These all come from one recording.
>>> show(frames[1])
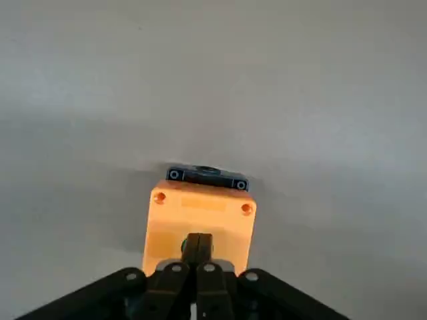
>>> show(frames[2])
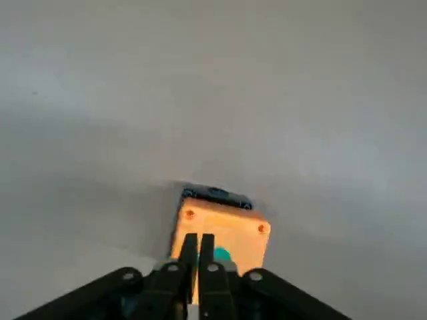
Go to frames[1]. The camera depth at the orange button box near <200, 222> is 0.170 meters.
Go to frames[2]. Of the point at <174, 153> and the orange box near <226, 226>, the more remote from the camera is the point at <174, 153>.
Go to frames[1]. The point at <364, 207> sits 0.258 meters from the camera.
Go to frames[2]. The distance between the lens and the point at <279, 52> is 0.277 meters.
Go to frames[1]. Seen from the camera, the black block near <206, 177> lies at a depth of 0.217 meters.
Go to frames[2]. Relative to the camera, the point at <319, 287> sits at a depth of 0.296 meters.
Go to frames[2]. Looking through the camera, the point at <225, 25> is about 0.272 meters away.
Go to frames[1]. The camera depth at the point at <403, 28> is 0.242 meters.
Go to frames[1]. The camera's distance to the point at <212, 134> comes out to 0.243 meters.
